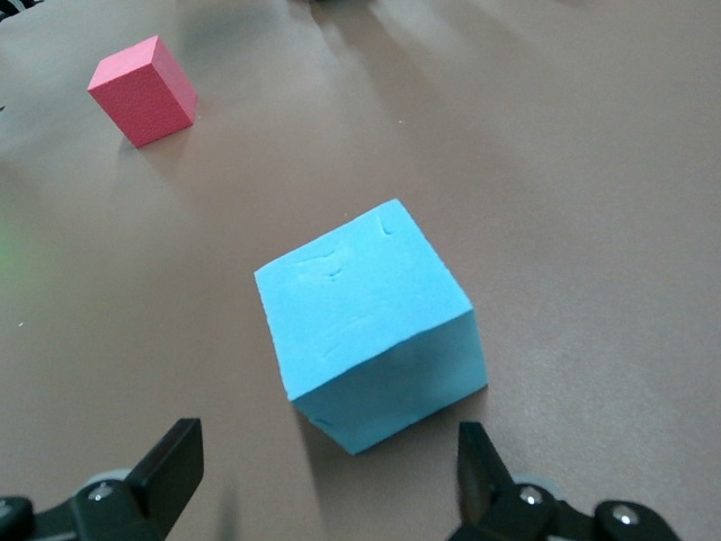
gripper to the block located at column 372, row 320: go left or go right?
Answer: Right.
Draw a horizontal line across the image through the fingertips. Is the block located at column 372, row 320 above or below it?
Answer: Above.
